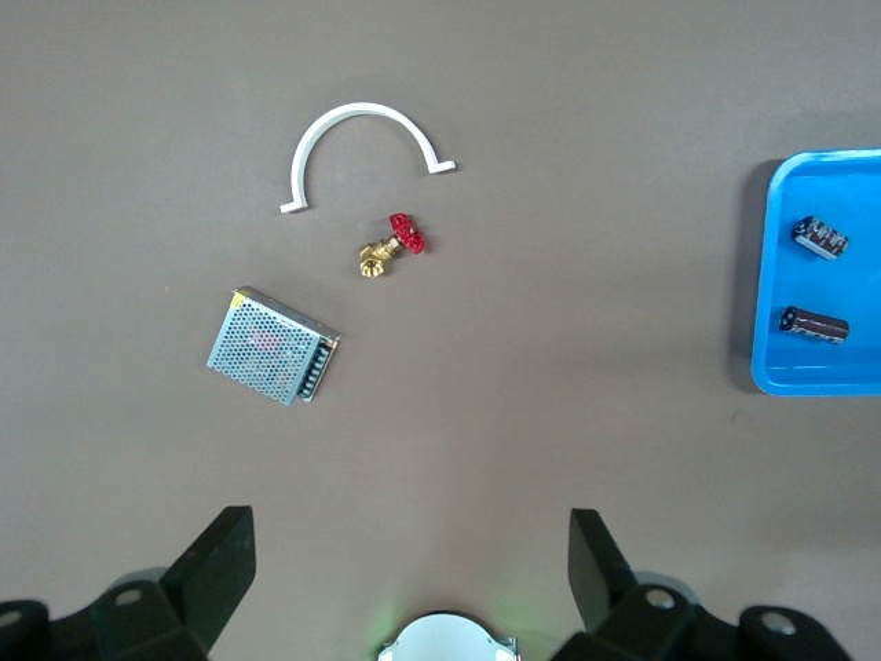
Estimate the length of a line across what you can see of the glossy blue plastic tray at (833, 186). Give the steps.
True size ≈ 26.0 cm
Opposite edges: (816, 153), (816, 394)
Size in pixels = 394 − 153 = 241 px
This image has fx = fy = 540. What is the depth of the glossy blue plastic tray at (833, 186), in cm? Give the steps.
Depth = focal length × true size / size in pixels = 540 × 26.0 / 241 = 58.3 cm
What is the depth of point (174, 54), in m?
0.59
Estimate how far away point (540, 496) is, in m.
0.68
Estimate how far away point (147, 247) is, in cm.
63.6
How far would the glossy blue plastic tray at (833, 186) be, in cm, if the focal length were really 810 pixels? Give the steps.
Depth = focal length × true size / size in pixels = 810 × 26.0 / 241 = 87.4 cm
